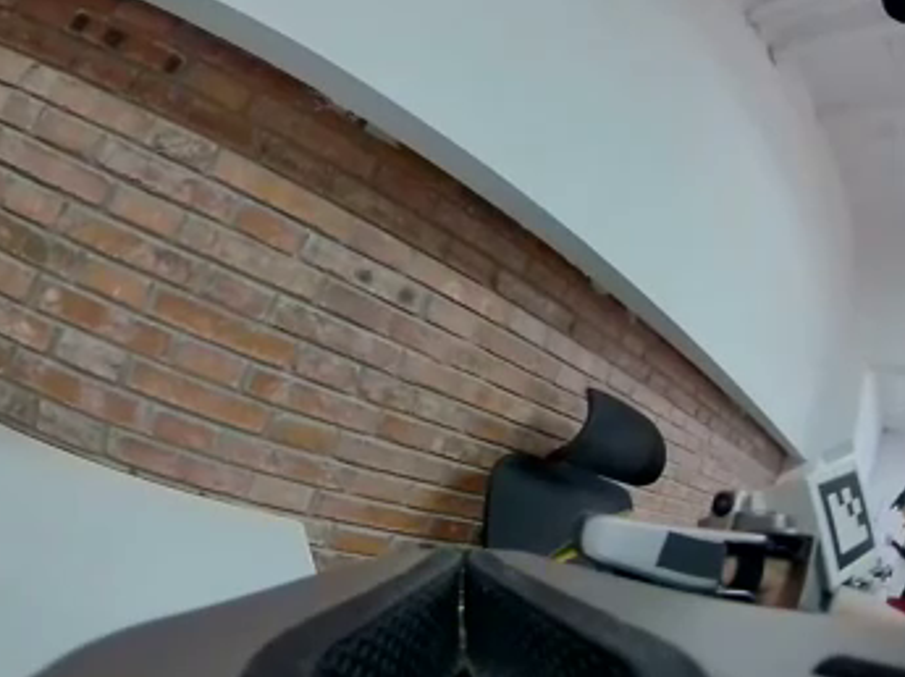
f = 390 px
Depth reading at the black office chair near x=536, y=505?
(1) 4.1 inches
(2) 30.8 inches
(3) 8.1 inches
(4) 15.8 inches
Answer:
2
